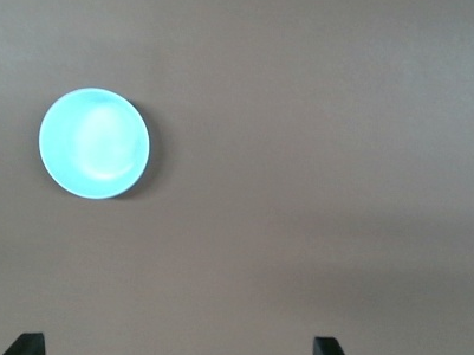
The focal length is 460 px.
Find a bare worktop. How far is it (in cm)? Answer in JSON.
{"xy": [364, 131], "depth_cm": 54.0}
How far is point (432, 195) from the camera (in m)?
0.551
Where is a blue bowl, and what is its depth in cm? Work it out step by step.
Position in the image: (93, 143)
Edge pixels: (39, 143), (150, 143)
Span in pixels = 150 - 39 = 111 px
Actual span ≈ 12.1 cm
Distance from the camera = focal length * actual span / span in pixels = 460 * 12.1 / 111 = 50.1 cm
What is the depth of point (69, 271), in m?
0.563
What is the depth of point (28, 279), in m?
0.565
